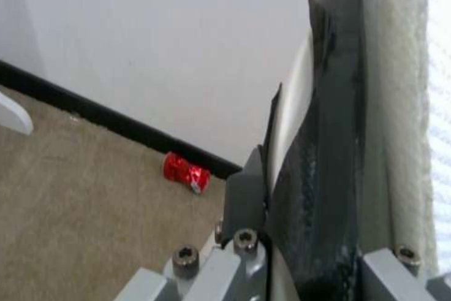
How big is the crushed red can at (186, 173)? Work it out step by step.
Real span ~ 13.2 cm
Endpoints: (164, 162), (208, 184)
Apparent span = sqrt((208 - 164)**2 + (184 - 162)**2) = 49 px
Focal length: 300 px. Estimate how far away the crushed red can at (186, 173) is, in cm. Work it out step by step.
Distance = focal length * real span / apparent span = 300 * 13.2 / 49 = 80.8 cm
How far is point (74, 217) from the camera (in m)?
0.684
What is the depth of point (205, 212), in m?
0.854
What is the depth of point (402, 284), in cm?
7.6
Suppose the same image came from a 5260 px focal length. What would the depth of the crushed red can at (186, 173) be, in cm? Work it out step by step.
Distance = focal length * real span / apparent span = 5260 * 13.2 / 49 = 1417.0 cm
